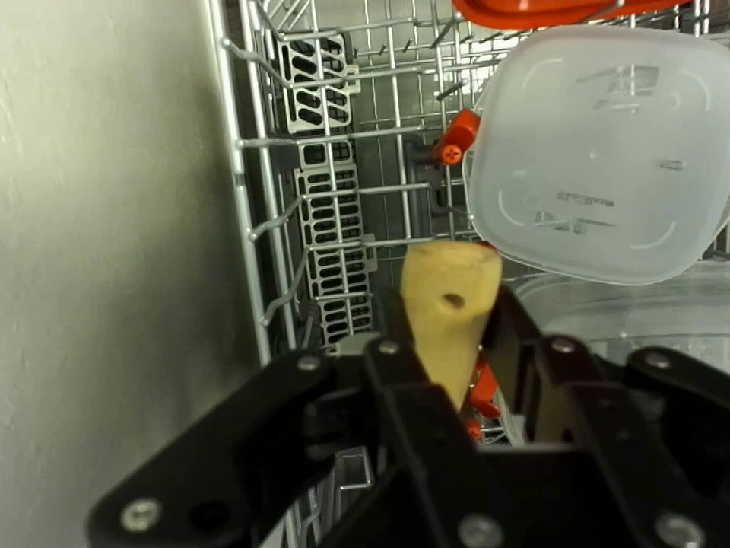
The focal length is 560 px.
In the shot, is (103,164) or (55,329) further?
(103,164)

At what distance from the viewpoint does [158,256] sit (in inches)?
17.82

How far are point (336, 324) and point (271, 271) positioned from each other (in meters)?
0.167

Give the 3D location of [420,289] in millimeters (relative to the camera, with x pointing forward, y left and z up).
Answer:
(158, -15, -4)

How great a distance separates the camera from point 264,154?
0.280 meters

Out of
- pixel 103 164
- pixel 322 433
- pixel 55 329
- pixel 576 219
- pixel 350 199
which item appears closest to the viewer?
pixel 322 433

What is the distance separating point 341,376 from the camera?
125 millimetres

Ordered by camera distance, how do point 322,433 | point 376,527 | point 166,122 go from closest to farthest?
point 376,527 → point 322,433 → point 166,122

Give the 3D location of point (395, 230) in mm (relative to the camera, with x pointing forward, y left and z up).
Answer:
(432, -23, 34)

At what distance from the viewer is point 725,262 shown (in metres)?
0.388

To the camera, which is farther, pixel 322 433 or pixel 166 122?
pixel 166 122

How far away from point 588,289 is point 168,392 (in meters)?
0.329

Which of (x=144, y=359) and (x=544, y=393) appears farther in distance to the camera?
(x=144, y=359)

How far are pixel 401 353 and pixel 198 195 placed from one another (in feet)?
1.582

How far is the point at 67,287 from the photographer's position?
31.9cm

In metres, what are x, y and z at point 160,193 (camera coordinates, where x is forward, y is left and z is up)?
(0.464, 0.173, 0.068)

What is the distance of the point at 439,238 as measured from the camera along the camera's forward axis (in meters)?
0.433

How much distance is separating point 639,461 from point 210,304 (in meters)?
0.521

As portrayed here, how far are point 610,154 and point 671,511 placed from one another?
0.287 m

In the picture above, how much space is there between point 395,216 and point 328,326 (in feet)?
0.340

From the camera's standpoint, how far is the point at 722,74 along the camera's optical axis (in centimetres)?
30.4

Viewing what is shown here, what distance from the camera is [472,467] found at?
8.1 cm

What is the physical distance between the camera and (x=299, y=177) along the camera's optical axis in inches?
17.18
